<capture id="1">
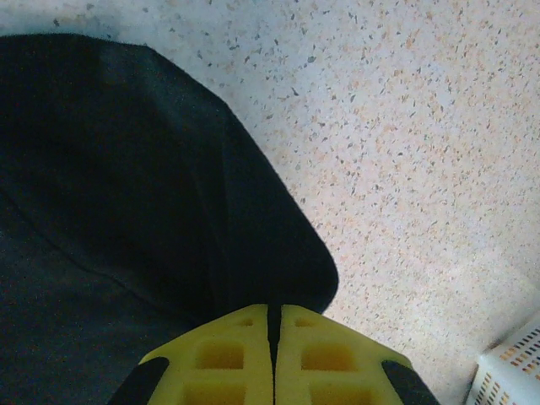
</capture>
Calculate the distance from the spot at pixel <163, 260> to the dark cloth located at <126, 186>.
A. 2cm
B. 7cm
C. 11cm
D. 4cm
D
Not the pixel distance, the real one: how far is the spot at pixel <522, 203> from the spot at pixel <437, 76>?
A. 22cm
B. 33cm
A
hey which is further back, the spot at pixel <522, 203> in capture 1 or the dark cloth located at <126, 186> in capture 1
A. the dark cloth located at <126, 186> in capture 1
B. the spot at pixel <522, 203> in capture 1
B
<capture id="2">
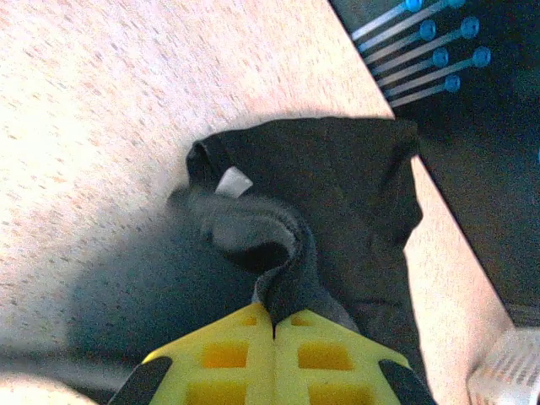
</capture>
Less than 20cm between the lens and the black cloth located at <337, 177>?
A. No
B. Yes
A
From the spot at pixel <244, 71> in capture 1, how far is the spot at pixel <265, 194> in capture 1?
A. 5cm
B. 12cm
A
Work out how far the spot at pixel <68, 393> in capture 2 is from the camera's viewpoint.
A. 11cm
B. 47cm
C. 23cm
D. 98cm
C
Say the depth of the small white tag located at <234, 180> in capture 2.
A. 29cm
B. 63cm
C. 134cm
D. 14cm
A
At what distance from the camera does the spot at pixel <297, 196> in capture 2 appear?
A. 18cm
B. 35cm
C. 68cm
B
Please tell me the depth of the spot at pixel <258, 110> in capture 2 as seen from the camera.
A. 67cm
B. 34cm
B
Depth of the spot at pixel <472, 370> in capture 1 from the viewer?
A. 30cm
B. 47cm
B
